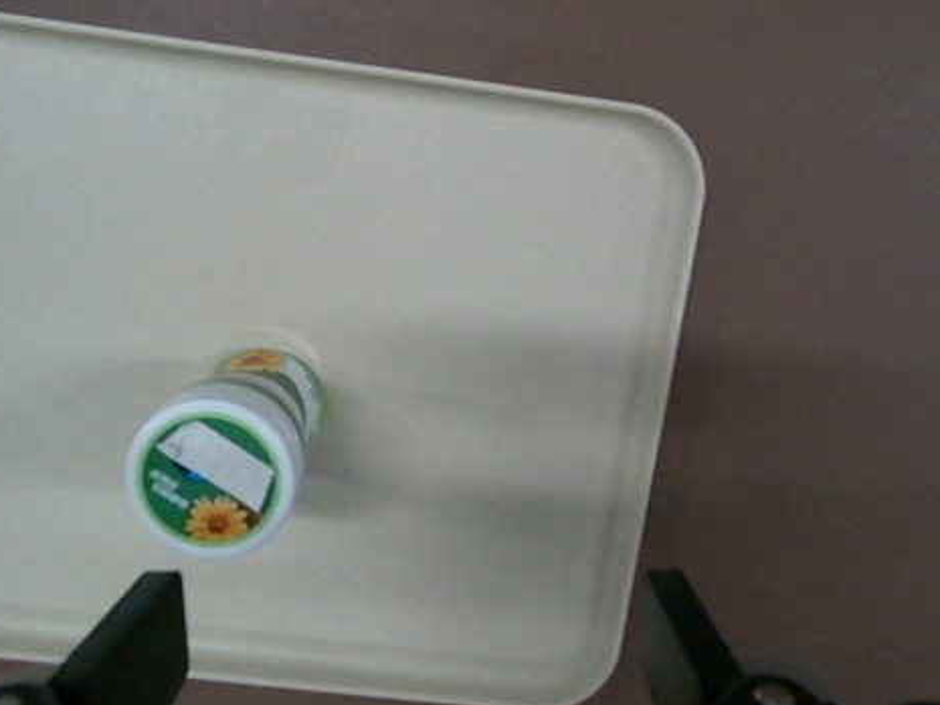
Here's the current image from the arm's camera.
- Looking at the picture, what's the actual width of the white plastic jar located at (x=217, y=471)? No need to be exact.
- About 5 cm
